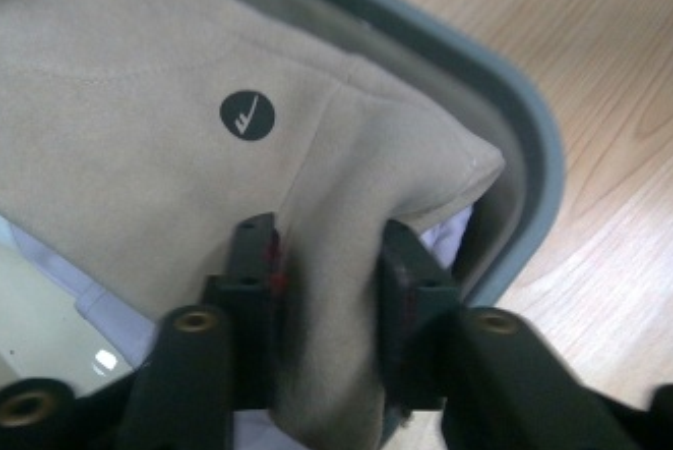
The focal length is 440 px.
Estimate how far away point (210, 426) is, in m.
0.051
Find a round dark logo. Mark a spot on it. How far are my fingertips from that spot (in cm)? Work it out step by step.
Where the fingertips would meet: pixel (318, 263), depth ~ 11.2 cm
Round dark logo: pixel (247, 110), depth ~ 12.2 cm
Ahead = object depth - fingertip depth = 12.2 - 11.2 = 1.0 cm
Right of the fingertips ~ -1.9 cm
Down from the fingertips ~ -4.2 cm
Straight-line distance = sqrt(ahead**2 + right**2 + down**2) = sqrt(1.0**2 + (-1.9)**2 + (-4.2)**2) = 4.7 cm
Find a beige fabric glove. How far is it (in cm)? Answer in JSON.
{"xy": [143, 119], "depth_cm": 12.1}
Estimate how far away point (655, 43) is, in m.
0.202
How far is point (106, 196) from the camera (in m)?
0.111
